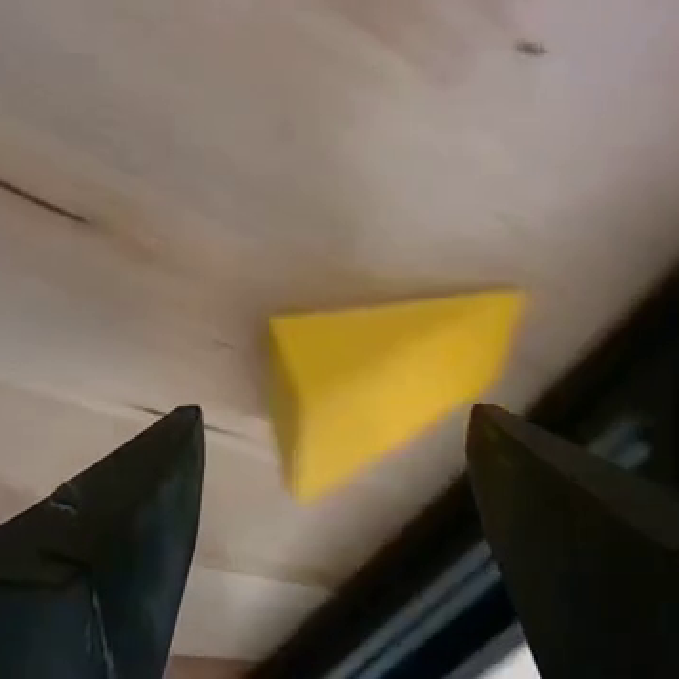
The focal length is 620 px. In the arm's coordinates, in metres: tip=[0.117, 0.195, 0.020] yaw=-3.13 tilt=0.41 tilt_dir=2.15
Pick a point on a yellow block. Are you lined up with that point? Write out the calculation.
Yellow block: at (390, 374)
Where the gripper would land: (331, 384)
Gap right in the picture: about 0.013 m
Gap up in the picture: about -0.004 m
Picture right, in the arm's axes = (cos(yaw), sin(yaw)) = (cos(-3.13), sin(-3.13)) = (-1.000, -0.012)
Picture up, in the arm's axes = (-sin(yaw), cos(yaw)) = (0.012, -1.000)
Move = gap right * picture right + gap up * picture up = 0.013 * (-1.000, -0.012) + (-0.004) * (0.012, -1.000) = (-0.013, 0.004) m
New position = tip + move = (0.117, 0.195) + (-0.013, 0.004) = (0.104, 0.199) m
Length of the move = sqrt((-0.013)^2 + 0.004^2) = 0.014 m
Lined up (within 0.02 m)? 0.014 < 0.02, so yes
